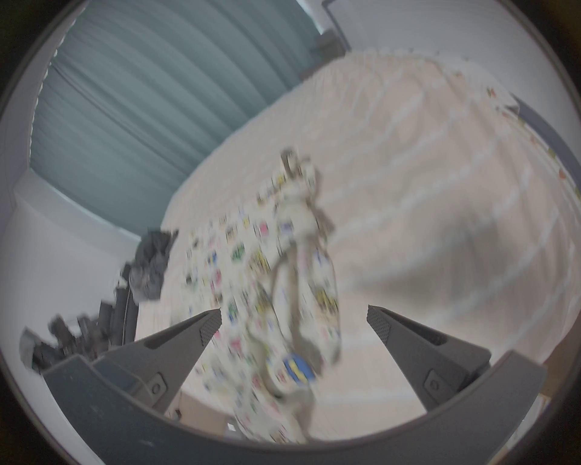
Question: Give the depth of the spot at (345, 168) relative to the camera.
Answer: Around 28.0 cm.

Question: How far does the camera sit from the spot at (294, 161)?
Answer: Roughly 32.0 cm from the viewpoint.

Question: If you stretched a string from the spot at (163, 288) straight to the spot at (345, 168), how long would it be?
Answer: About 81.2 cm.

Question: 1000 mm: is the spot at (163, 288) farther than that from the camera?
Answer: no

